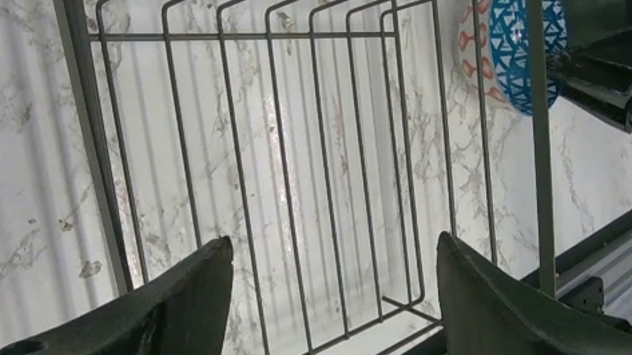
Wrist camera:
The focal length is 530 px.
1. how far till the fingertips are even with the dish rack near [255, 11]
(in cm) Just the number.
19.6
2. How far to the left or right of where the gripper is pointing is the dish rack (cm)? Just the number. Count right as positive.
-4.7
